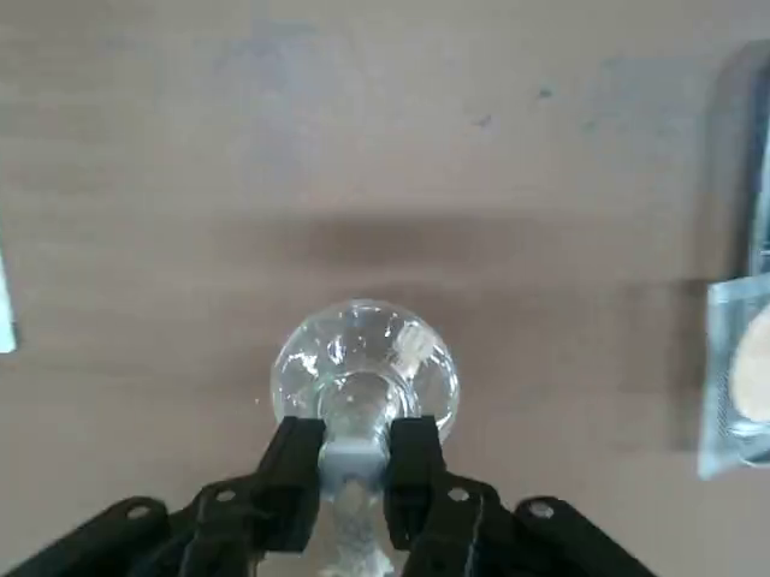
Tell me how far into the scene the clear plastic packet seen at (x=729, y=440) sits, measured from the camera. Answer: 11.6 inches
